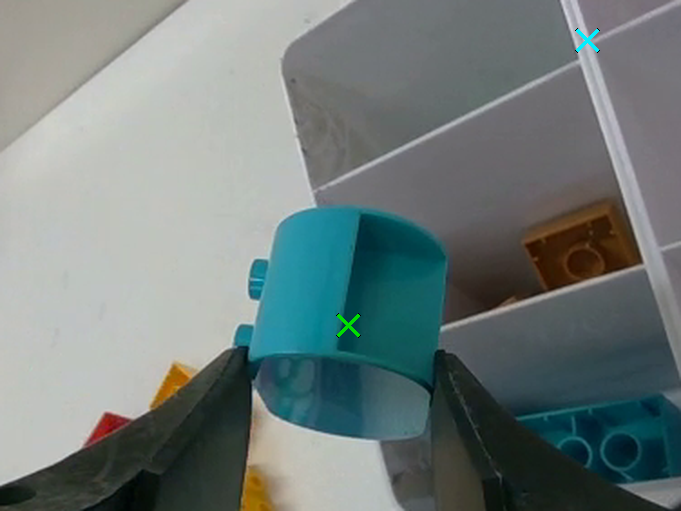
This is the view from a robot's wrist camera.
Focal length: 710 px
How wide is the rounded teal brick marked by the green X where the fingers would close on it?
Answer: 3.6 cm.
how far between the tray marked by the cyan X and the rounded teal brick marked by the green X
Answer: 10.1 cm.
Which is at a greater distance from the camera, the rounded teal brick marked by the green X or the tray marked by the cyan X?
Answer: The tray.
